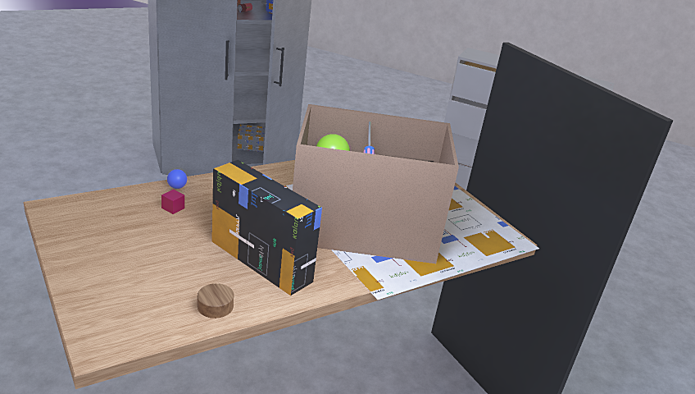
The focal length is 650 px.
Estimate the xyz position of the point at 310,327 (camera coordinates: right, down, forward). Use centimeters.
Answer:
(-13.1, 45.9, 227.1)

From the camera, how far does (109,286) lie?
1121mm

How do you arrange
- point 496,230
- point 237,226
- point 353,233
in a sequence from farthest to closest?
1. point 496,230
2. point 353,233
3. point 237,226

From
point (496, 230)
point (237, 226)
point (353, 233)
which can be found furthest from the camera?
point (496, 230)

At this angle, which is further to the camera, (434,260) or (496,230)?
(496,230)

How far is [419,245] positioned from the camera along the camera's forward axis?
127.7 cm

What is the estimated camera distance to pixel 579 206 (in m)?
1.655

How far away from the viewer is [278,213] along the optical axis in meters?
1.103

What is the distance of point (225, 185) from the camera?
1.177 metres

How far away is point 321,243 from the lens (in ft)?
4.224

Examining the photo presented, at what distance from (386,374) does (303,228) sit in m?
1.171

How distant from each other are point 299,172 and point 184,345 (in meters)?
0.375

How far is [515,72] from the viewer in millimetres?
1765

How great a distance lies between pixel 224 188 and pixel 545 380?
1182 millimetres

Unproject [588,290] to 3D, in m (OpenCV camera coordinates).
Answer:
(0.623, 0.241, 1.676)

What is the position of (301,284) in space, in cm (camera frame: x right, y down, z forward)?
(-8.4, 15.8, 116.8)

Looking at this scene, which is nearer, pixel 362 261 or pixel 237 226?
pixel 237 226

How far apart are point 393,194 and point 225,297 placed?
0.365 metres

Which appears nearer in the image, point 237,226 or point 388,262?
point 237,226

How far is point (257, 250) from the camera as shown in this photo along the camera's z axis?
3.863ft

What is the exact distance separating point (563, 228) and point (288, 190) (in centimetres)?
88.6

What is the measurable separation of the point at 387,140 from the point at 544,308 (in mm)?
776

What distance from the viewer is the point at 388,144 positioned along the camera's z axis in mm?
1383
